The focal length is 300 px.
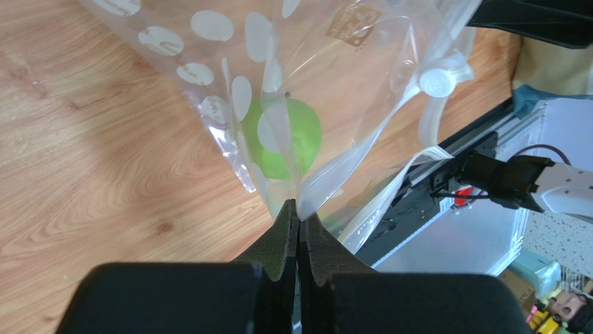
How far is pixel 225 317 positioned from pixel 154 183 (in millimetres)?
298

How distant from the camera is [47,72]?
0.23 meters

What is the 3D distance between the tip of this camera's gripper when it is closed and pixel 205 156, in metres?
0.19

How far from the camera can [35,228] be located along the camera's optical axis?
25.5 cm

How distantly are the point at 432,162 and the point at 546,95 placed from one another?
10.04 inches

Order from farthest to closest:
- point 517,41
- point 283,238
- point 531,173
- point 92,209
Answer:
point 517,41 → point 531,173 → point 92,209 → point 283,238

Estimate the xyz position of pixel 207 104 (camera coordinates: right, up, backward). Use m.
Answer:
(-0.091, 0.064, -0.293)

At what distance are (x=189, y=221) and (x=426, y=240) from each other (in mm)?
487

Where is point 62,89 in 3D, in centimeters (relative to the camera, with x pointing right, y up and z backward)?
(-18.6, 6.3, -23.3)

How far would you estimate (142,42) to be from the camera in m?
0.25

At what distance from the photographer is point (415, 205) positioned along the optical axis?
0.55 m

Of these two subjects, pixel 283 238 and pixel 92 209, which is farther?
pixel 92 209

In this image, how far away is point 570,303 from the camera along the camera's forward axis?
312.2 cm

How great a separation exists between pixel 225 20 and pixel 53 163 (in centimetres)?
19.2

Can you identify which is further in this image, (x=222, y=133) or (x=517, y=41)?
(x=517, y=41)

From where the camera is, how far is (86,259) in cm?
28.6

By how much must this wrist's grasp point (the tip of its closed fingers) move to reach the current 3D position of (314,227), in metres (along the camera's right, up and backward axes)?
(0.006, -0.002, 0.042)

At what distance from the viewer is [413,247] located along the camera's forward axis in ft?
1.97

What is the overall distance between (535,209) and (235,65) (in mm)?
498

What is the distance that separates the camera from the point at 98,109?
0.25m

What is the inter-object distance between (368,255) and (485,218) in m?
0.40

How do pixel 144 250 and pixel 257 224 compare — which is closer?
pixel 144 250

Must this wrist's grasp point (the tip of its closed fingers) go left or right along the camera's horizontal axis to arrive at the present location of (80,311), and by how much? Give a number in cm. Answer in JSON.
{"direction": "left", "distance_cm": 2.2}

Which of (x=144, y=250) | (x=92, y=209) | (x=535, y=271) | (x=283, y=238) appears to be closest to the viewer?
(x=283, y=238)

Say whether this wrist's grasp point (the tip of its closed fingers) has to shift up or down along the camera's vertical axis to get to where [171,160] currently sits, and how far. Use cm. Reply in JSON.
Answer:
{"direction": "up", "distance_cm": 2.8}

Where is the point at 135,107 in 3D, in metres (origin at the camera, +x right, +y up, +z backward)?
(-0.145, 0.055, -0.264)

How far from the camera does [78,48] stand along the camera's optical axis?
0.23 metres
